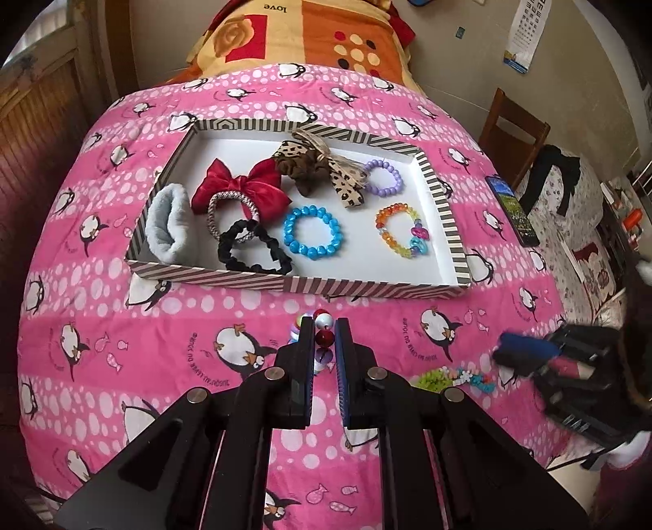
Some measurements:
1. Is the spot at (292,224) at a shallower depth than the spot at (153,128)? Return JSON.
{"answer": true}
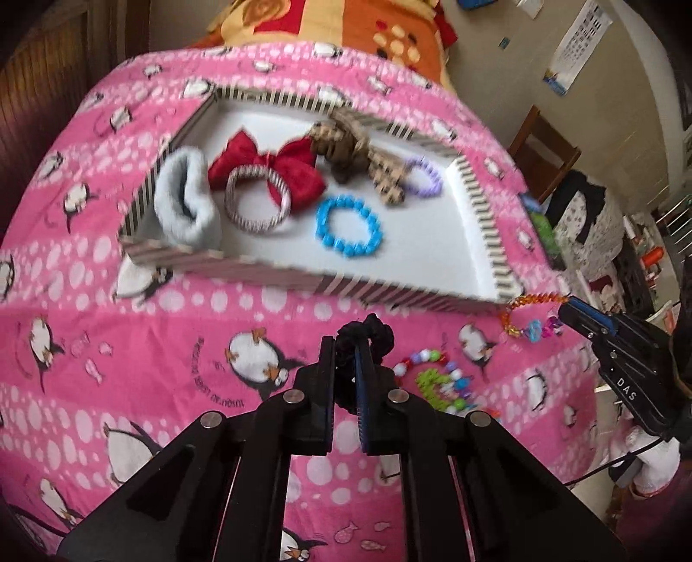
2. Is the spot at (152,351) at a shallower depth than the spot at (443,235)? Return JSON.
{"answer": true}
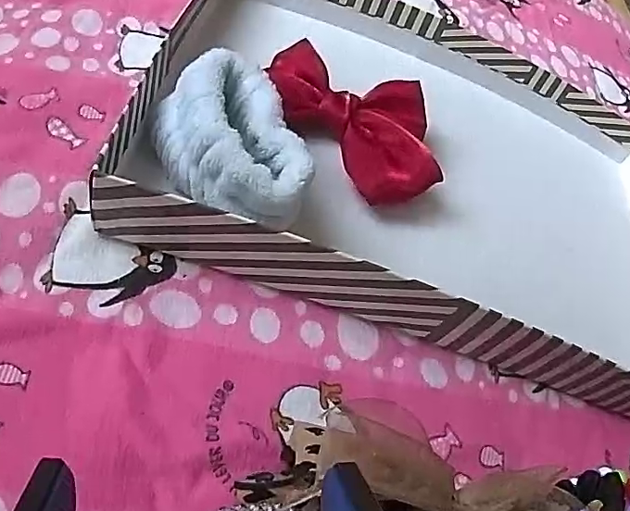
3. Is the spot at (170,123) at a shallower depth than the spot at (428,39)? Return JSON.
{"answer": true}
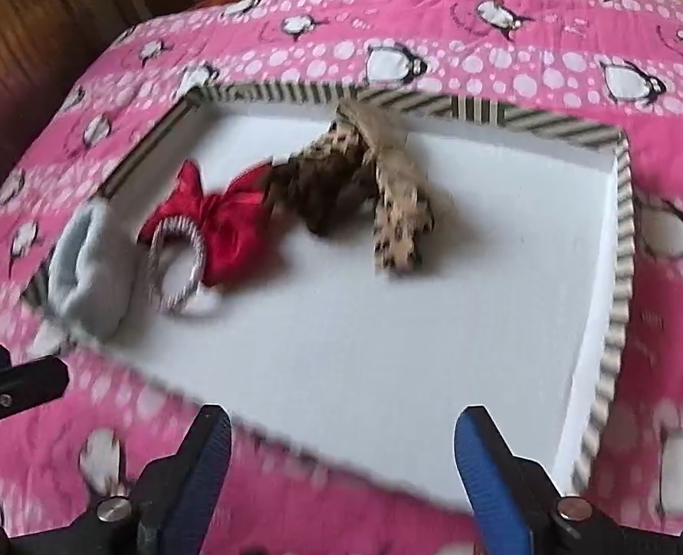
4. Is the spot at (26,482) at a shallower depth than the spot at (195,497)? Return JSON.
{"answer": false}
